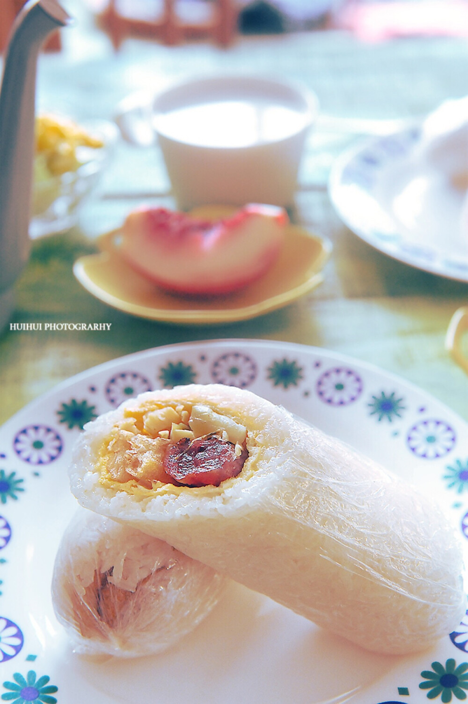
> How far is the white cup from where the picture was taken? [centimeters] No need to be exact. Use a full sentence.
The z-distance from the camera to the white cup is 57cm.
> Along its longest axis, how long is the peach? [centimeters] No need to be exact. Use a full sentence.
The longest measurement of the peach is around 8cm.
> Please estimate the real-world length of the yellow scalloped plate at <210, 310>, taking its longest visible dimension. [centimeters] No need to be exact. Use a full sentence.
The span of the yellow scalloped plate at <210, 310> along its longest direction is 12cm.
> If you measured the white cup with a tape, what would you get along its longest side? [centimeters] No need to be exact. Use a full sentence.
The actual length of the white cup is close to 10cm.
